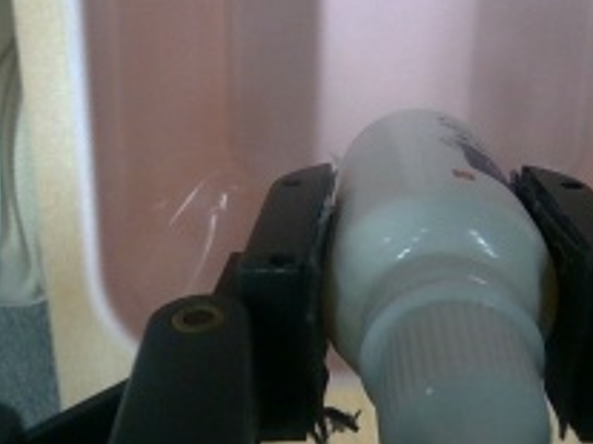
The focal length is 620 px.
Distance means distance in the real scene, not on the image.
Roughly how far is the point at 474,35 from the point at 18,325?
0.946 meters

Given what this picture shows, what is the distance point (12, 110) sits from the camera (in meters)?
0.291

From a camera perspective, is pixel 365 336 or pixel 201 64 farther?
pixel 201 64

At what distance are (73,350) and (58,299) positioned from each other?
0.025 meters

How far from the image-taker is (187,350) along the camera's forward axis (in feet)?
0.222

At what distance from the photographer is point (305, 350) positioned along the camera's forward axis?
0.078 metres

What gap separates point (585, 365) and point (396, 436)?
0.028m

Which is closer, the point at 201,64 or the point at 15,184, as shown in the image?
the point at 201,64

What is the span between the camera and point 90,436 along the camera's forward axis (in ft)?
0.233

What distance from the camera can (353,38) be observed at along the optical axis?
0.755ft

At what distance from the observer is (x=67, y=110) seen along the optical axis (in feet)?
0.817

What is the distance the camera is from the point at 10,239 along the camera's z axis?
0.315 meters

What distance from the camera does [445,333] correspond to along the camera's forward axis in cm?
6.8

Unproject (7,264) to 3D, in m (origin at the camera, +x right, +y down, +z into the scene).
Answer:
(-0.143, 0.021, 0.329)

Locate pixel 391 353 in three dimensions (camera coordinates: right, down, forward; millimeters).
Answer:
(11, 15, 70)

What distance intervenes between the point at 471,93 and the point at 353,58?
0.047 metres
